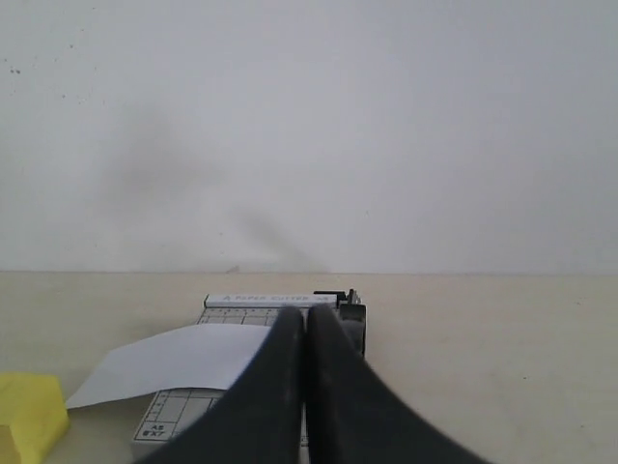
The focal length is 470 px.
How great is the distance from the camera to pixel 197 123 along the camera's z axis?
2.211 ft

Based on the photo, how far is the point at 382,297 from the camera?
0.676 meters

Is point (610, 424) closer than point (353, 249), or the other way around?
point (610, 424)

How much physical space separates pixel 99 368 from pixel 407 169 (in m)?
0.464

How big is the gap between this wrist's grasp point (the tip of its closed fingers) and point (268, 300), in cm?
48.9

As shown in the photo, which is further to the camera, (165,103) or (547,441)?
(165,103)

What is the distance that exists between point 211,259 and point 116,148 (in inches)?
8.64

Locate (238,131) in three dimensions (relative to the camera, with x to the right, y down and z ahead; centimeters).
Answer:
(-9.8, -11.2, 67.3)

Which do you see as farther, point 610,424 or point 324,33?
point 324,33

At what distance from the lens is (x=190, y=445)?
62 mm

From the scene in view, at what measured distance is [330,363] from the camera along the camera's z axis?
88 millimetres

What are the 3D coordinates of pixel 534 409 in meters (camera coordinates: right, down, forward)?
(0.219, 0.190, 0.463)

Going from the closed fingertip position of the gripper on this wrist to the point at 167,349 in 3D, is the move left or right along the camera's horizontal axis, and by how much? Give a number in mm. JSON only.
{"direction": "left", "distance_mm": 154}

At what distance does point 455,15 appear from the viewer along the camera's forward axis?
59.0 centimetres

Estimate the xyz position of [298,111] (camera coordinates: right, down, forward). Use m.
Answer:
(-0.012, -0.137, 0.654)

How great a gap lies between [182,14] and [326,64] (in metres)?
0.196

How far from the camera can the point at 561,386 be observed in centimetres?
49.2

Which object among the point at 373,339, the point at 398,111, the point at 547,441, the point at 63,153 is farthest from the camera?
the point at 63,153

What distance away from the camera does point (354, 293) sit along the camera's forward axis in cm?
60.0

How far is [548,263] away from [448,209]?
0.173 m

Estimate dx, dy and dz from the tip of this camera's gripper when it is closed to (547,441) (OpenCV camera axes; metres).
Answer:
(0.214, 0.172, 0.306)

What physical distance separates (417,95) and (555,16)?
182 millimetres

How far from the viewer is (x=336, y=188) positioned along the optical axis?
69.3 centimetres

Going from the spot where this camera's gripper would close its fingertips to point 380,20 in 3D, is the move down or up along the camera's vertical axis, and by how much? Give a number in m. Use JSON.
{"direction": "up", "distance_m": 0.271}

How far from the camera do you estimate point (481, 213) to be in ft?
2.256

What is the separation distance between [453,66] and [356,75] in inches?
4.84

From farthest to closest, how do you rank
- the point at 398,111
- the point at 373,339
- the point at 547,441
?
1. the point at 398,111
2. the point at 373,339
3. the point at 547,441
